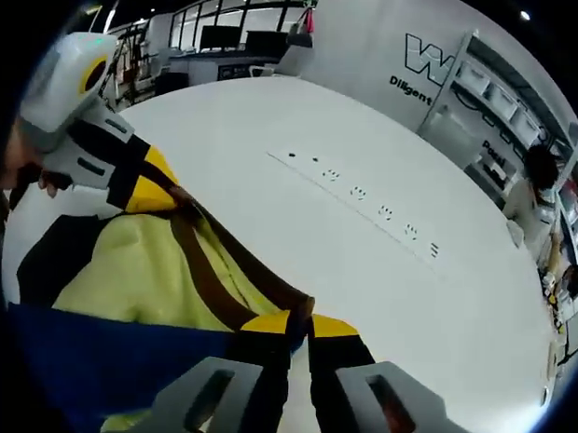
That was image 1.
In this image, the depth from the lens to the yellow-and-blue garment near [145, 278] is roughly 10.8 cm.
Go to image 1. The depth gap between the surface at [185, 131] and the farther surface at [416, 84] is 120.4 cm.
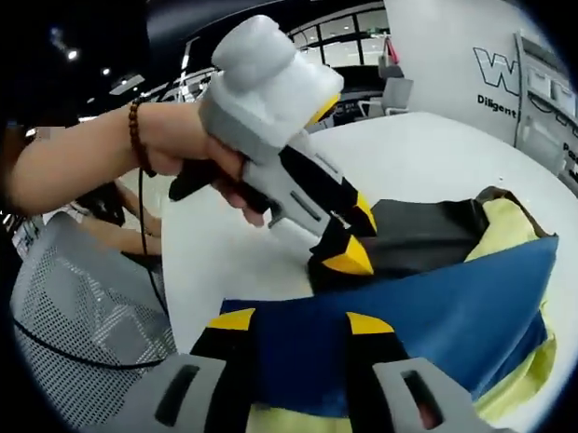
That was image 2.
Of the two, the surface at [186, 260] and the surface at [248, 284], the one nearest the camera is the surface at [248, 284].
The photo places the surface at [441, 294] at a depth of 10.9 cm.
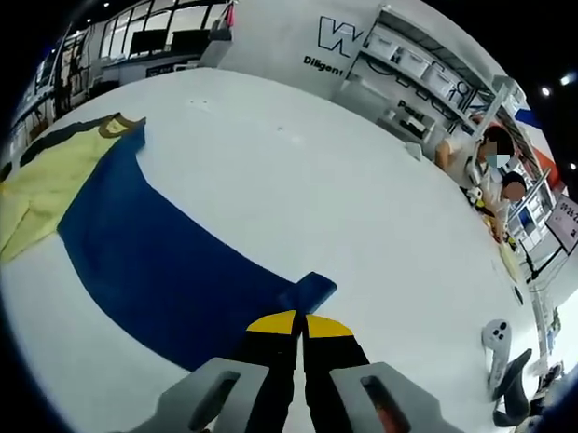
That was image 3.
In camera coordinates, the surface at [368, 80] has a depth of 182.8 cm.
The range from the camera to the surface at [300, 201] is 23.4 cm.
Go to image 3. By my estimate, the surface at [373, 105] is 142.7 cm from the camera.
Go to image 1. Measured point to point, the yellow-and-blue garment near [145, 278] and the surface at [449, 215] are 42.2 cm apart.
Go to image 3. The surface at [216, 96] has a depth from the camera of 42.8 cm.
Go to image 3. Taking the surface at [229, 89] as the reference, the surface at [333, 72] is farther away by 140.6 cm.
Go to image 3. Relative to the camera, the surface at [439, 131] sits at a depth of 159.7 cm.
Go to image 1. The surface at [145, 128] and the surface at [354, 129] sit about 42.7 cm from each other.
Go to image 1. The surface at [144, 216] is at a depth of 13.5 cm.
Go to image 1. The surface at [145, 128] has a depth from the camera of 26.1 cm.
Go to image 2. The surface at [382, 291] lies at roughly 12.8 cm from the camera.
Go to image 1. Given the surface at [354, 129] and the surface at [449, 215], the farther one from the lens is the surface at [354, 129].
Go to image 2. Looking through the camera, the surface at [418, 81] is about 164.8 cm away.
